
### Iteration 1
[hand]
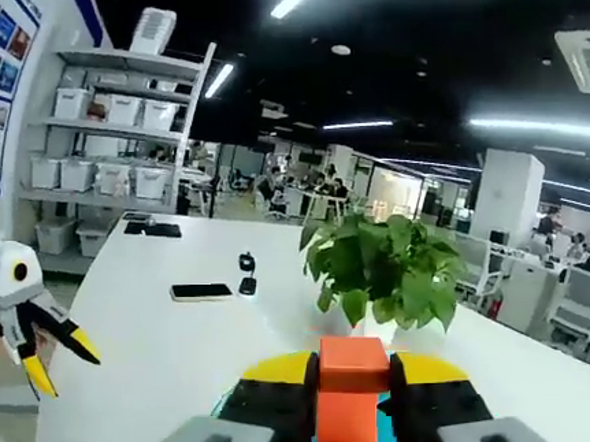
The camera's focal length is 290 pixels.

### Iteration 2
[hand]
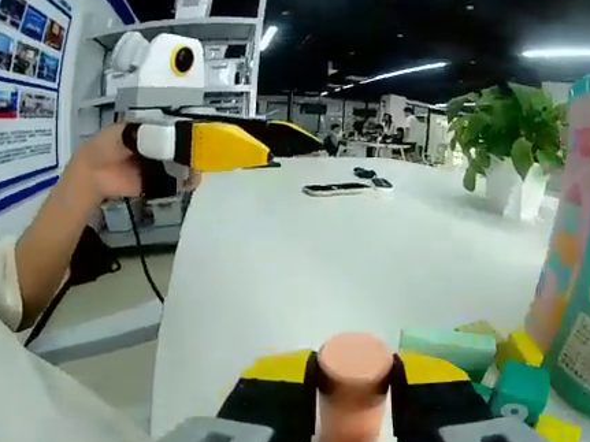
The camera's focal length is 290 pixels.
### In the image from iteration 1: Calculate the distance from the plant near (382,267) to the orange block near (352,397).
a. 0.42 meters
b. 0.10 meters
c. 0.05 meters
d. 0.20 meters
a

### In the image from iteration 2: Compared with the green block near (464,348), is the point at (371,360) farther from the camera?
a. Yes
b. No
b

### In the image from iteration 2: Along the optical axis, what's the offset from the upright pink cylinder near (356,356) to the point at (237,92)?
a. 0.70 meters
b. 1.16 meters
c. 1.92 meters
c

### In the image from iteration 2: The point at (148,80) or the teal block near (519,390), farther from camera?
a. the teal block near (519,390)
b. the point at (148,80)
b

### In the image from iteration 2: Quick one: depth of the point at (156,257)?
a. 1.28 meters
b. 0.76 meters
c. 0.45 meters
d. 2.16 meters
d

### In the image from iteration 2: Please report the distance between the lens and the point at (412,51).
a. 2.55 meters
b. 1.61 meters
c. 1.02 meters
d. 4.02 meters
d

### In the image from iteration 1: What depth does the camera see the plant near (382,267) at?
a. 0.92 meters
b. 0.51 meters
b

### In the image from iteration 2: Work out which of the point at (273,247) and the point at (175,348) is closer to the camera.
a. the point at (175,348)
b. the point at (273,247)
a

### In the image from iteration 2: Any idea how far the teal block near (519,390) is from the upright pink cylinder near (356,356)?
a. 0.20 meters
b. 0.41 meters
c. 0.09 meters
c

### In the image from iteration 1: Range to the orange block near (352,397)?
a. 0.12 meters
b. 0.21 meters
a

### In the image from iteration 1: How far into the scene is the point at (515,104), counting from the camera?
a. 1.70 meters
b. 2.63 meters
b

